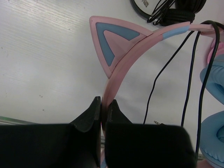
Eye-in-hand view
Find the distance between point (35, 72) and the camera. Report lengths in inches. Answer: Around 12.7 in.
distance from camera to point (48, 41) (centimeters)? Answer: About 30.2 cm from the camera.
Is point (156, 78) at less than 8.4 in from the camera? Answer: No.
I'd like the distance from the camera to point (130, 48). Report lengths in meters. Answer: It's about 0.117 m away.
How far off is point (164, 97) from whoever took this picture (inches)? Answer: Maybe 16.5 in.
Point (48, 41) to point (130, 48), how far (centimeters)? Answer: Looks like 25.2 cm.
